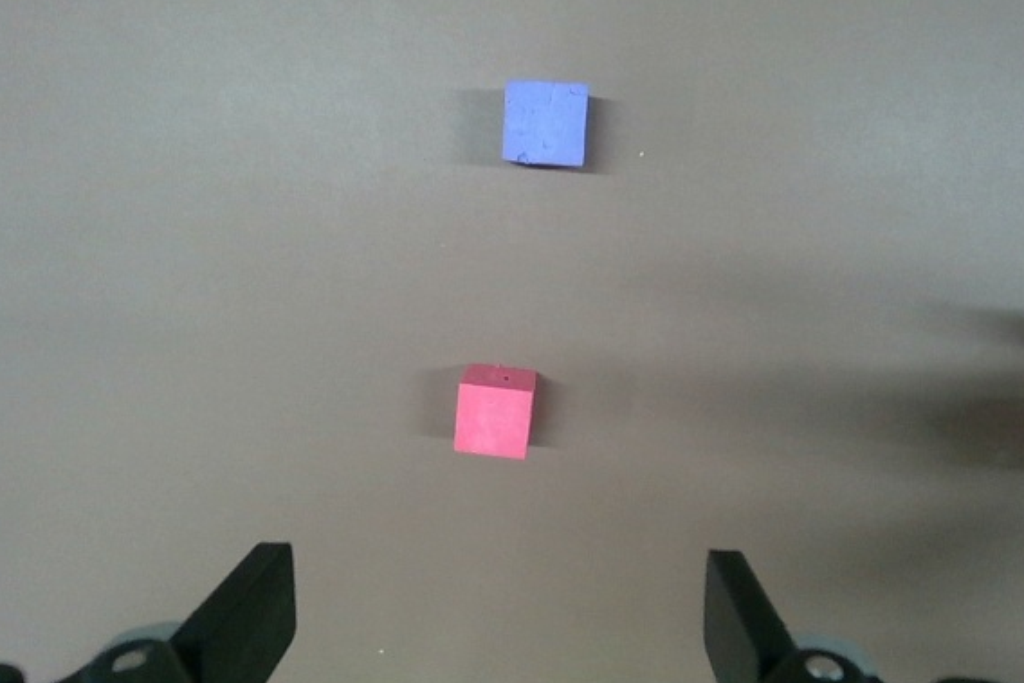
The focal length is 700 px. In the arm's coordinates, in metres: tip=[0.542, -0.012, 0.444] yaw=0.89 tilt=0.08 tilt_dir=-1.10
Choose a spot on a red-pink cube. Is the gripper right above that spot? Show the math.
Red-pink cube: at (496, 411)
Going straight down, the gripper lands at: (550, 311)
Gap right in the image: about -0.044 m
Gap up in the image: about -0.073 m
Image right, in the arm's axes = (cos(yaw), sin(yaw)) = (cos(0.89), sin(0.89)) = (0.629, 0.777)
Image up, in the arm's axes = (-sin(yaw), cos(yaw)) = (-0.777, 0.629)
Move = gap right * image right + gap up * image up = -0.044 * (0.629, 0.777) + (-0.073) * (-0.777, 0.629) = (0.029, -0.080) m
Goal = tip + move = (0.542, -0.012) + (0.029, -0.080) = (0.571, -0.092) m
Length of the move = sqrt(0.029^2 + (-0.080)^2) = 0.085 m
Lined up (within 0.02 m)? 0.085 >= 0.02, so no
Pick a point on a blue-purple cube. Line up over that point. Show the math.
Blue-purple cube: at (547, 123)
Going straight down, the gripper lands at: (550, 311)
Gap right in the image: about 0.002 m
Gap up in the image: about 0.151 m
Image right, in the arm's axes = (cos(yaw), sin(yaw)) = (cos(0.89), sin(0.89)) = (0.629, 0.777)
Image up, in the arm's axes = (-sin(yaw), cos(yaw)) = (-0.777, 0.629)
Move = gap right * image right + gap up * image up = 0.002 * (0.629, 0.777) + 0.151 * (-0.777, 0.629) = (-0.116, 0.097) m
Goal = tip + move = (0.542, -0.012) + (-0.116, 0.097) = (0.426, 0.085) m
Length of the move = sqrt((-0.116)^2 + 0.097^2) = 0.151 m
Already lined up (within 0.02 m)? 0.151 >= 0.02, so no
